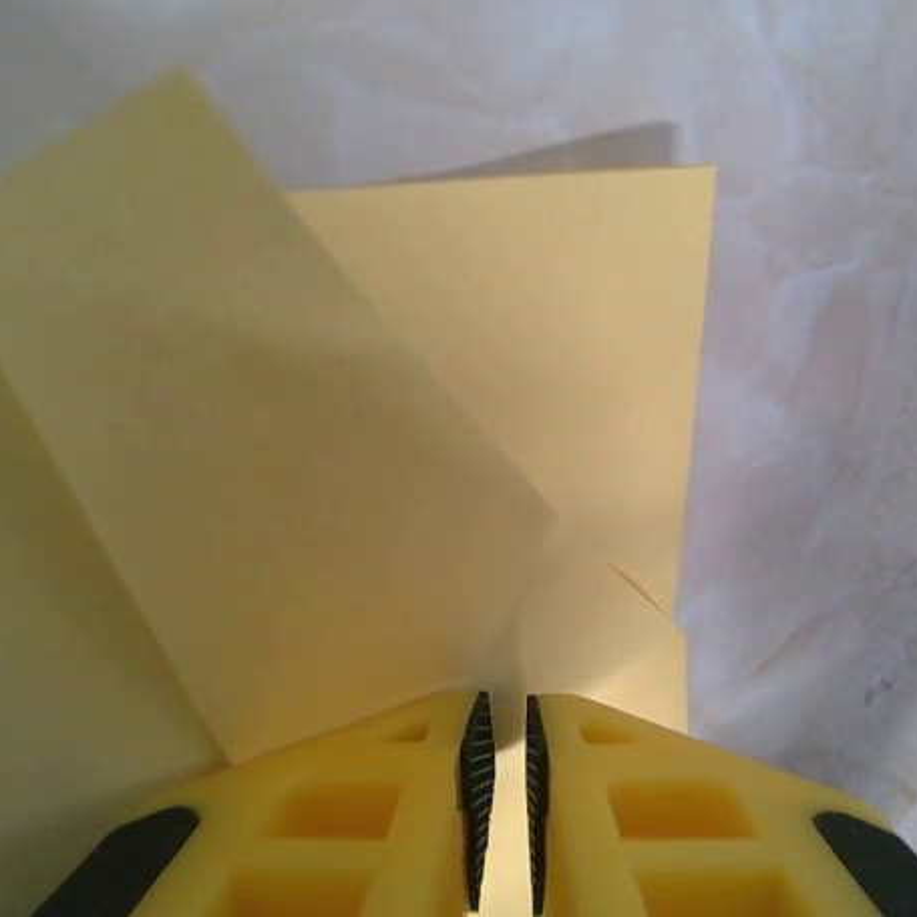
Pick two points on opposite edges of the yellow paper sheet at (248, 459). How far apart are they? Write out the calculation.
Physical span ~ 3.0 cm
Edge pixels: (106, 548), (412, 359)
Span in the image = sqrt((412 - 106)**2 + (548 - 359)**2) = 360 px
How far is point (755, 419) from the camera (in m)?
0.114
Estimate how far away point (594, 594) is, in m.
0.100
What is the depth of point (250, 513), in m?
0.068
